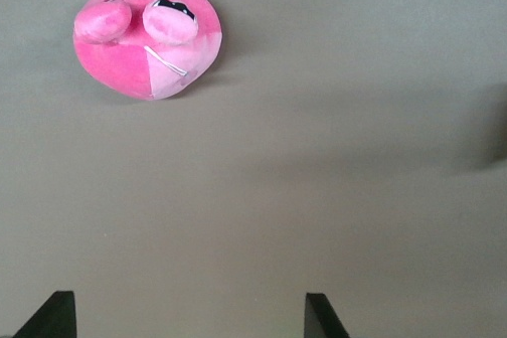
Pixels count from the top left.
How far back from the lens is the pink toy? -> 40.4 centimeters
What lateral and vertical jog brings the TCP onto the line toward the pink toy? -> 6.2 centimeters to the left / 17.8 centimeters up
